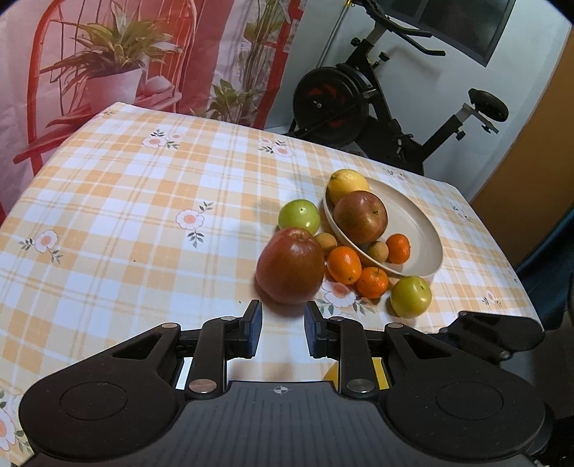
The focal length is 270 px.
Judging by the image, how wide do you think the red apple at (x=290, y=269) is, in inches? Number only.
2.3

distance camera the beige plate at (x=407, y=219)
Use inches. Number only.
15.8

